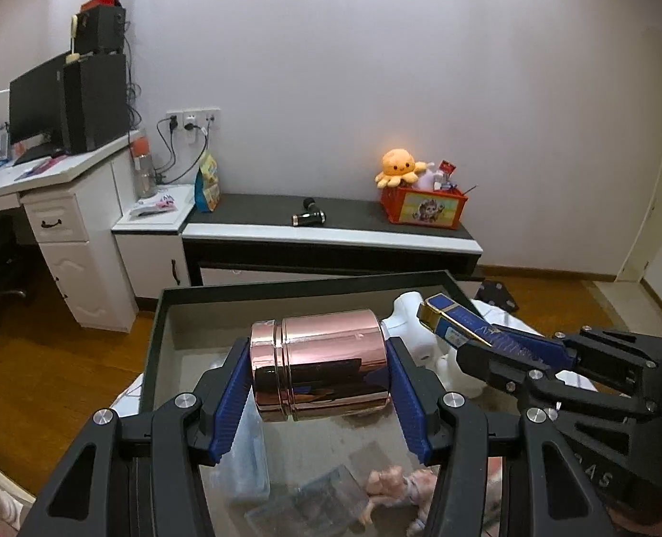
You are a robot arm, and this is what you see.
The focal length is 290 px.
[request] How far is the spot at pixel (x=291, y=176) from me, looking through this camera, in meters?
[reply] 1.206
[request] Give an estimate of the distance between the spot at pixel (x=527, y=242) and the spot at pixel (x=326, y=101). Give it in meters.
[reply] 1.430
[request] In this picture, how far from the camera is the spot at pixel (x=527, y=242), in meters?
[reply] 1.538
